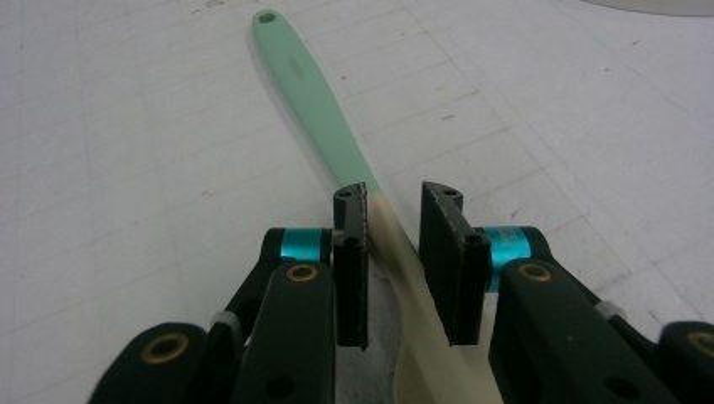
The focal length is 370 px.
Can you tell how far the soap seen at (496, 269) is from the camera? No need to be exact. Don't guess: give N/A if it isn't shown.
N/A
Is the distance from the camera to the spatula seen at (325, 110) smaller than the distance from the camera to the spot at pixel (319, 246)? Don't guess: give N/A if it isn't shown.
no
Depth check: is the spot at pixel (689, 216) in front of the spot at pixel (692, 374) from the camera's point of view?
no
